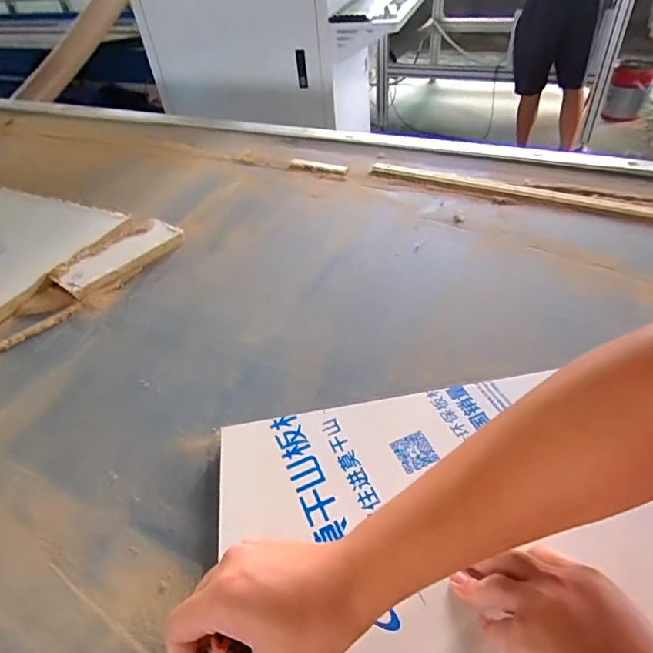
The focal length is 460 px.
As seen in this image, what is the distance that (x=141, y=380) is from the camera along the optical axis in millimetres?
528

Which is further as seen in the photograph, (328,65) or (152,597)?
(328,65)

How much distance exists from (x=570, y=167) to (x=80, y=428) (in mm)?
871

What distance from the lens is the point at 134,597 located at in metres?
0.362

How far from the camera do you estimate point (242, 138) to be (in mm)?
1055

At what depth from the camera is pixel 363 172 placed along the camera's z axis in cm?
89.7

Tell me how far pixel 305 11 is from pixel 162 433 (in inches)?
63.92

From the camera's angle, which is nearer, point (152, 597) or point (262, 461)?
point (152, 597)

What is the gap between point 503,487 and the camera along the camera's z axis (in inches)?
9.94

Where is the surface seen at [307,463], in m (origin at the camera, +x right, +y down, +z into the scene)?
(-0.017, 0.125, 0.417)

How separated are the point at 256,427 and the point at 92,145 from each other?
96.1 centimetres

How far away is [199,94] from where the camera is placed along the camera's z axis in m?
1.979

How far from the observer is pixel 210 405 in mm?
495

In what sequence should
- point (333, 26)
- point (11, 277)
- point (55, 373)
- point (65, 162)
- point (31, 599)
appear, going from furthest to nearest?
1. point (333, 26)
2. point (65, 162)
3. point (11, 277)
4. point (55, 373)
5. point (31, 599)

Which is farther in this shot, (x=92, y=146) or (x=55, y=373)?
(x=92, y=146)

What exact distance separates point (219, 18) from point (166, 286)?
4.673ft

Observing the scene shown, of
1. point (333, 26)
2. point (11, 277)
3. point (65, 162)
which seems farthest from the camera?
point (333, 26)

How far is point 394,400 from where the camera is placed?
1.511ft

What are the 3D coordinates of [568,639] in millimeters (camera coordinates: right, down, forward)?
(123, 160, 234)

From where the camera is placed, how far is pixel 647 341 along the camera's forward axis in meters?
0.243

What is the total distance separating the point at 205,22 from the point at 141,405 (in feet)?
5.437

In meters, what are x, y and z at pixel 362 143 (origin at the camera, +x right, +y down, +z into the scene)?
(0.077, -0.391, 0.982)

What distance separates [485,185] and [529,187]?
7.3 cm
